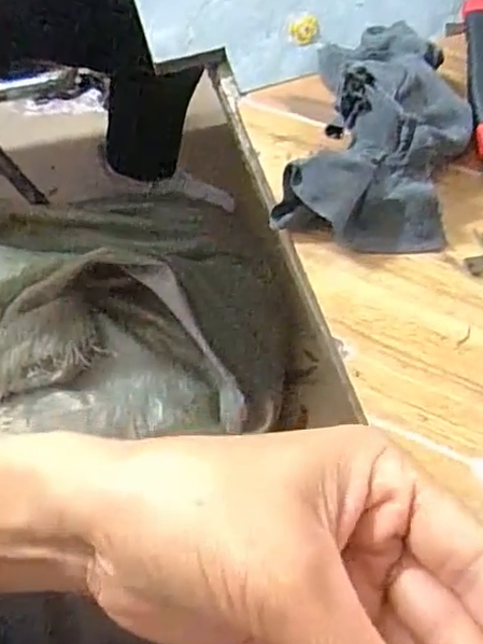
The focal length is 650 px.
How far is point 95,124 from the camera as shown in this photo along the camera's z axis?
54.09 inches

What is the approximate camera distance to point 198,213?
0.975 meters

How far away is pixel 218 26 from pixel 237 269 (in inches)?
22.44

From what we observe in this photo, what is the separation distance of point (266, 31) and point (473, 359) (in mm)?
237

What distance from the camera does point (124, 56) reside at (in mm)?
939

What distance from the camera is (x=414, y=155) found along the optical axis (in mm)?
296

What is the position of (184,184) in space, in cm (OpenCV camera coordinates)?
(-9.4, -22.6, 109.3)

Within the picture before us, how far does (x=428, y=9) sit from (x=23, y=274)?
0.650 metres

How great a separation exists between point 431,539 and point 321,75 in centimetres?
26.8

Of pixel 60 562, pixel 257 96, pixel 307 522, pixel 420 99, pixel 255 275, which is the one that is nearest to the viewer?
pixel 307 522

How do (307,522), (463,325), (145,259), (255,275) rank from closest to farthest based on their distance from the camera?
(307,522) < (463,325) < (145,259) < (255,275)

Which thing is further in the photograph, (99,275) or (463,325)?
(99,275)

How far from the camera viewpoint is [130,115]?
3.462 ft

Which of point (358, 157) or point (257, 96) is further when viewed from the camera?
point (257, 96)

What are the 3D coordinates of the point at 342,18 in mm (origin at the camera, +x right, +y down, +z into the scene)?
(60, -179, 392)

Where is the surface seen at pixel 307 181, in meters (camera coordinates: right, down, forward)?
(0.029, -0.063, 0.293)

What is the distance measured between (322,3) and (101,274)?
532 millimetres

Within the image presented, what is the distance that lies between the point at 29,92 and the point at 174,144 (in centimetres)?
45.4

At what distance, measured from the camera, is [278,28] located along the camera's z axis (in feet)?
1.280

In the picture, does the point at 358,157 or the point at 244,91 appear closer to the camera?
the point at 358,157

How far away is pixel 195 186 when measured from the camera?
1.115 m

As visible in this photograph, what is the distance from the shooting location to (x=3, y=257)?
89.1 cm

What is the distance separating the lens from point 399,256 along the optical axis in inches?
11.75
